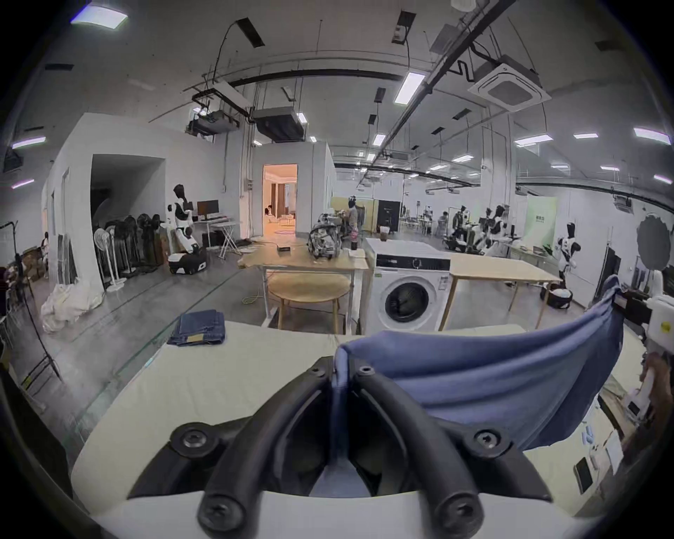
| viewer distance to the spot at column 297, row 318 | 1977 mm. |
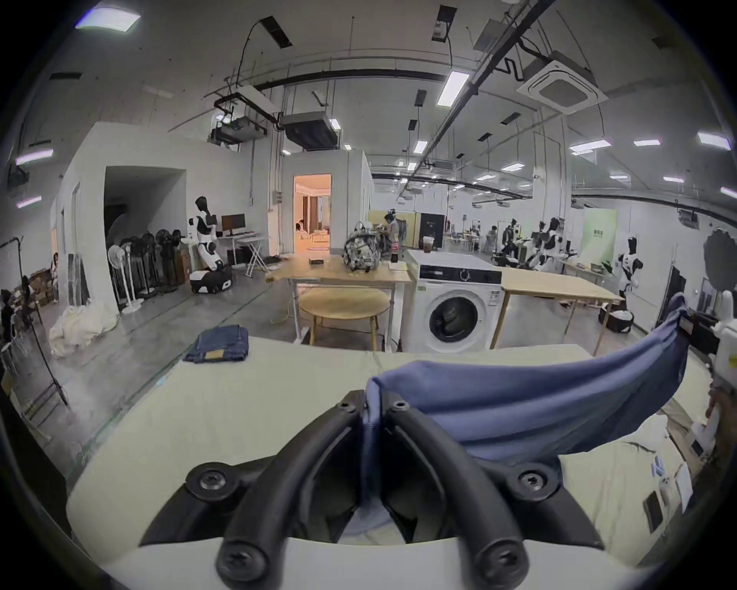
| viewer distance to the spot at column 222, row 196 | 4165 mm. |
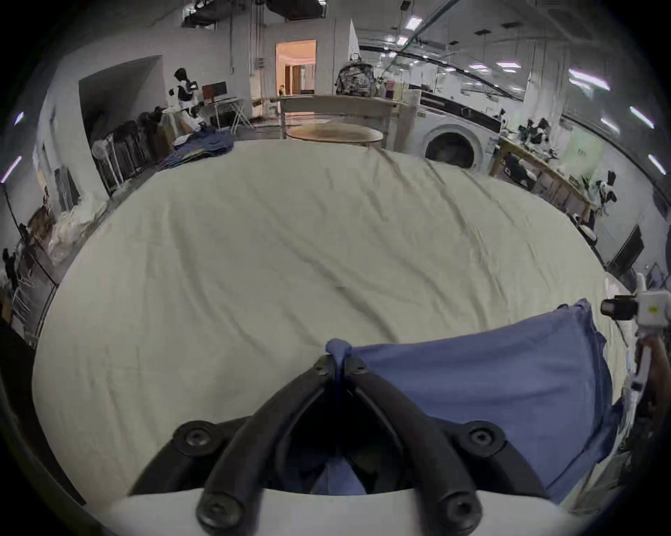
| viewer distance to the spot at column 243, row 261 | 243 mm. |
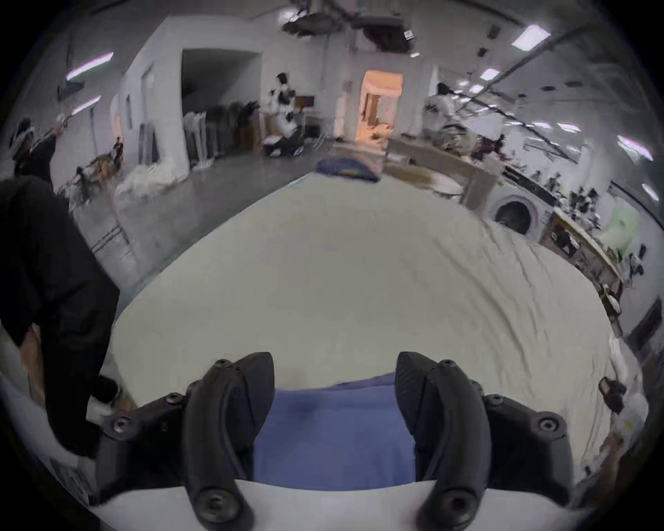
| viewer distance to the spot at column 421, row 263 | 435 mm. |
